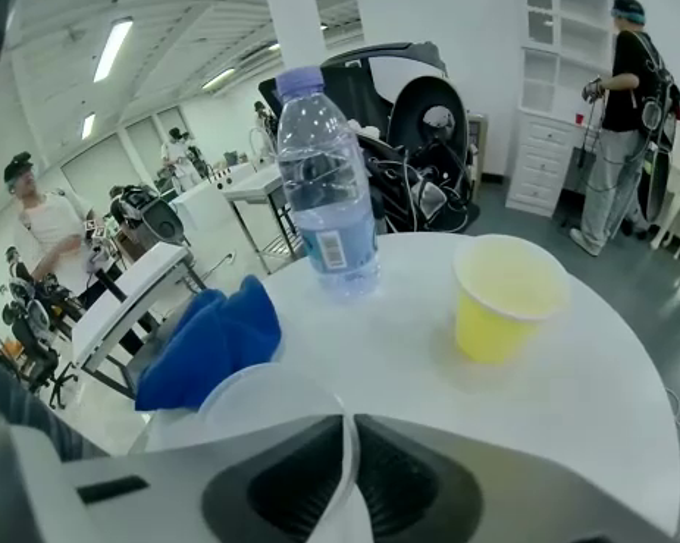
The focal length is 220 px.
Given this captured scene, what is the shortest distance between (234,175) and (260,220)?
161.8 cm

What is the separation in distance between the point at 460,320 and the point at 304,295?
16.0 centimetres

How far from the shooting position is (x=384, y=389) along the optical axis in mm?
146

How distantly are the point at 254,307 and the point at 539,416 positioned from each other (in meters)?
0.235

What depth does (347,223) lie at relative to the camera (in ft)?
0.568

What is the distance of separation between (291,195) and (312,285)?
0.371 feet

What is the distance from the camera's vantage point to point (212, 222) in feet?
10.435

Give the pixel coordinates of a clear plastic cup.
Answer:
[256, 399]

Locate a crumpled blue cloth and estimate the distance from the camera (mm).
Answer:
(212, 341), 153 mm

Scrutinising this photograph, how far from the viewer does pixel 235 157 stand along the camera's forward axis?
15.099 ft

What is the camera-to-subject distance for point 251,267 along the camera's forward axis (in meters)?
1.936

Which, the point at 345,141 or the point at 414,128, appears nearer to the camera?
the point at 345,141

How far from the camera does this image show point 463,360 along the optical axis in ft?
0.485

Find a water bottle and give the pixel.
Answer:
(328, 181)

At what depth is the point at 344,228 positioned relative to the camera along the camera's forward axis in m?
0.174

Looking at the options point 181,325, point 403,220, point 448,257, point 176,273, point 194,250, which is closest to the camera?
point 181,325

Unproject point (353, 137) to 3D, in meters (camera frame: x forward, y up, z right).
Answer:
(0.155, 0.100, 0.009)

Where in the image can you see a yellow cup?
[507,297]

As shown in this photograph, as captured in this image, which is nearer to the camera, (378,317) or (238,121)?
(378,317)

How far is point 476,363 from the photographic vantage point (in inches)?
5.63

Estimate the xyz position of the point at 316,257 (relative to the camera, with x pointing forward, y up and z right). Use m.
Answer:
(0.197, 0.013, -0.021)
